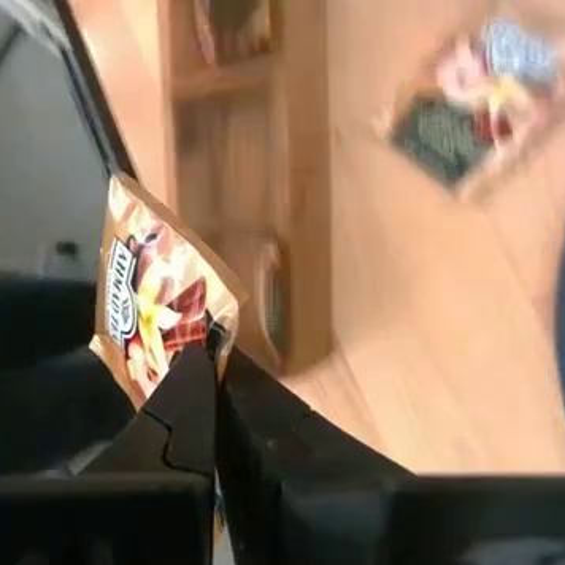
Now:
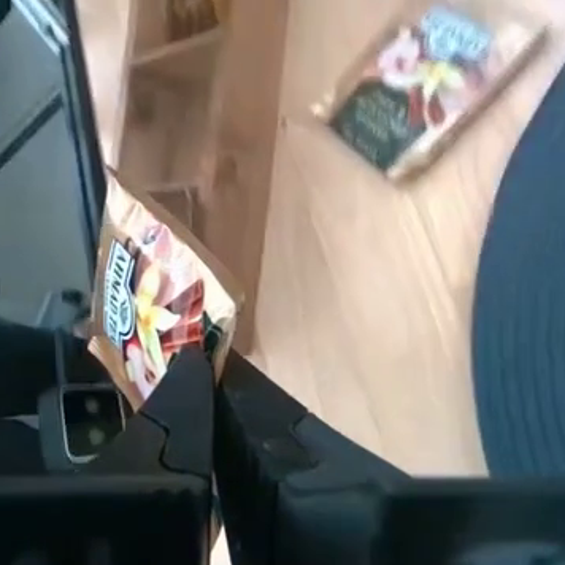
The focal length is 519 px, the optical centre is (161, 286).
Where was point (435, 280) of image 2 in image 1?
[514, 289]
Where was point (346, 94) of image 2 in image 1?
[405, 108]
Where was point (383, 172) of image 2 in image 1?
[450, 185]
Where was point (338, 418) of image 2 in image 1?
[427, 412]
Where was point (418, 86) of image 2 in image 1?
[483, 101]
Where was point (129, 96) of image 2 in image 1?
[175, 123]
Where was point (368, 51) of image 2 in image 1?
[425, 66]
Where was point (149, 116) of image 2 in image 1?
[195, 137]
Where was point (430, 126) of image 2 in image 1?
[499, 141]
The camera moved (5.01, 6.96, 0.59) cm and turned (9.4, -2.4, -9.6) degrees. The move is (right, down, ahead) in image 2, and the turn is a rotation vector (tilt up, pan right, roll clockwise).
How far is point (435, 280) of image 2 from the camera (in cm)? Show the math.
Match in image 1: (514, 289)
Lens distortion: small
Corrected for the turn = (514, 289) rotated by (-9.4, 2.4, 9.6) degrees = (543, 441)
Parallax in y = 441 - 280 = 161 px
Pixels from centre = 441 - 286 = 155 px
Depth = (focal length * move down - pixels from centre * move ahead) / parallax = (519 * 6.96 - 155 * 0.59) / 161 = (3612.24 - 91.45) / 161 = 3520.79 / 161 = 21.9 cm
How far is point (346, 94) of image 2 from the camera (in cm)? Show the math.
Match in image 1: (405, 108)
Lens distortion: small
Corrected for the turn = (405, 108) rotated by (-9.4, 2.4, 9.6) degrees = (442, 239)
Parallax in y = 239 - 94 = 145 px
Pixels from centre = 239 - 286 = -47 px
Depth = (focal length * move down - pixels from centre * move ahead) / parallax = (519 * 6.96 - (-47) * 0.59) / 145 = (3612.24 - (-27.73)) / 145 = 3639.97 / 145 = 25.1 cm
